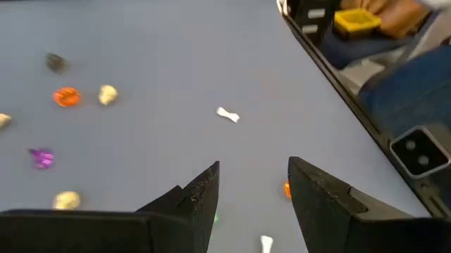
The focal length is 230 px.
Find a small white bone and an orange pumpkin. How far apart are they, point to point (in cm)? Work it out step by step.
Small white bone: at (232, 116), depth ≈ 27.0 cm
Orange pumpkin: at (66, 95), depth ≈ 25.8 cm
Gap in the image plane ≈ 19.1 cm
Depth gap = 27.0 - 25.8 = 1.2 cm
Total distance = √(gap in the image plane² + depth gap²) = √(19.1² + 1.2²) = 19.1 cm
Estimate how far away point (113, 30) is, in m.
0.339
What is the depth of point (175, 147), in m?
0.240
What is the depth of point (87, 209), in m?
0.199
